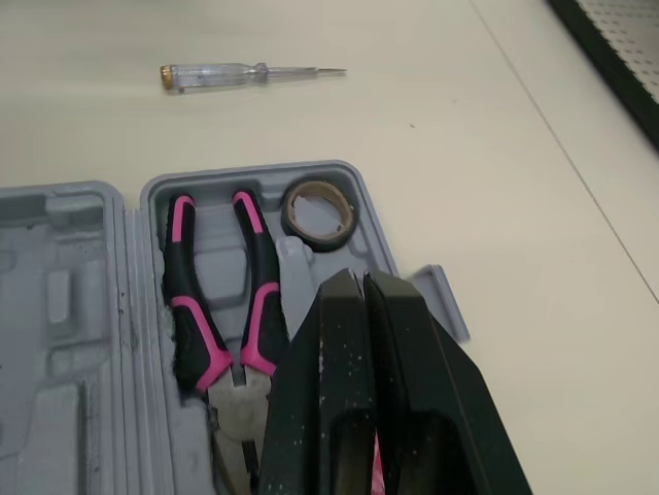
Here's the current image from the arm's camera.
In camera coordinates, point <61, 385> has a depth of 16.1 cm.
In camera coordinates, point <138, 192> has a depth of 22.0 cm.
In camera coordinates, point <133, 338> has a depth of 16.7 cm.
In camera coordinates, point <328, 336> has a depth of 6.6 cm.
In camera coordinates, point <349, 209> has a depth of 22.4 cm.
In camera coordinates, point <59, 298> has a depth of 17.4 cm.
